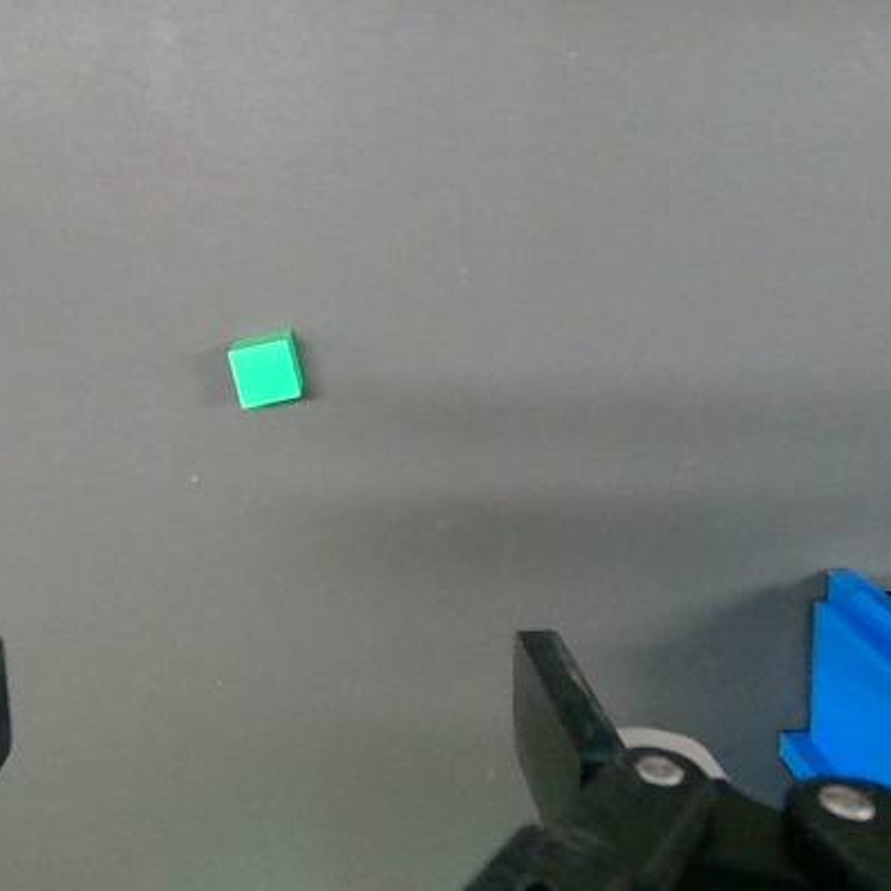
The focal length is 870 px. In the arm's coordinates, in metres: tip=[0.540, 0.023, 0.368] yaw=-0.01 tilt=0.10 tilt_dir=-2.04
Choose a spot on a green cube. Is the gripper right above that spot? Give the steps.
Green cube: at (263, 359)
Spot straight below the gripper: (327, 357)
Gap right in the picture ≈ -0.037 m
Gap up in the picture ≈ 0.005 m
Picture right, in the arm's axes = (cos(yaw), sin(yaw)) = (cos(-0.01), sin(-0.01)) = (1.000, -0.010)
Picture up, in the arm's axes = (-sin(yaw), cos(yaw)) = (0.010, 1.000)
Move = gap right × picture right + gap up × picture up = -0.037 × (1.000, -0.010) + 0.005 × (0.010, 1.000) = (-0.037, 0.005) m
New position = tip + move = (0.540, 0.023) + (-0.037, 0.005) = (0.503, 0.028) m
Distance to move = √((-0.037)² + 0.005²) = 0.037 m
Lined up (within 0.02 m)? 0.037 ≥ 0.02, so no
